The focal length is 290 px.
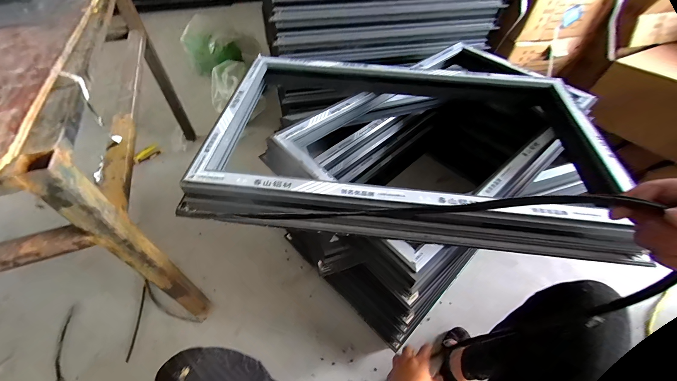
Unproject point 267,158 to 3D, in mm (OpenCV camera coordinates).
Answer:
(-194, -87, 780)

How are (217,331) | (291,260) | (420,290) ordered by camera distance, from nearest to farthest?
(420,290), (217,331), (291,260)

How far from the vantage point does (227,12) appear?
178.8cm

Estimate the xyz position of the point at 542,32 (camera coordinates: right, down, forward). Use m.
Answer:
(0.843, -0.656, 1.193)

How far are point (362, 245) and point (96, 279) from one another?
1.005 metres

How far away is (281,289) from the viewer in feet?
3.371

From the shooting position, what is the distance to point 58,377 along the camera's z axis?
33.94 inches

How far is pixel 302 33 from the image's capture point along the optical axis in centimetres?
107.2

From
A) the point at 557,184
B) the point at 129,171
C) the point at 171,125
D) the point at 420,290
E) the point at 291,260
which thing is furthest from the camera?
the point at 171,125

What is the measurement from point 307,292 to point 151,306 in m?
0.534

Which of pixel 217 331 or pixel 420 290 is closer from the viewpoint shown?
pixel 420 290

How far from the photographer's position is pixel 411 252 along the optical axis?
0.537m

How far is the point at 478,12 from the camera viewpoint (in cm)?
114.5

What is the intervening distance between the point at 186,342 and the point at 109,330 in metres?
0.260

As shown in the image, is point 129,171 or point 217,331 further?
point 217,331

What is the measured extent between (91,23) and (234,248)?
763mm

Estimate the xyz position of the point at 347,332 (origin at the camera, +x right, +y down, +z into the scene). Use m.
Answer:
(0.030, 0.469, 0.946)

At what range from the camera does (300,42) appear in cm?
108.0

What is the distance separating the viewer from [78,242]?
53.4 cm

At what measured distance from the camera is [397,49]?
126.8cm

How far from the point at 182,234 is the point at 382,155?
2.731 ft

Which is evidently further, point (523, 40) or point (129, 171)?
point (523, 40)

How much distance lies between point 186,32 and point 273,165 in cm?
148.6
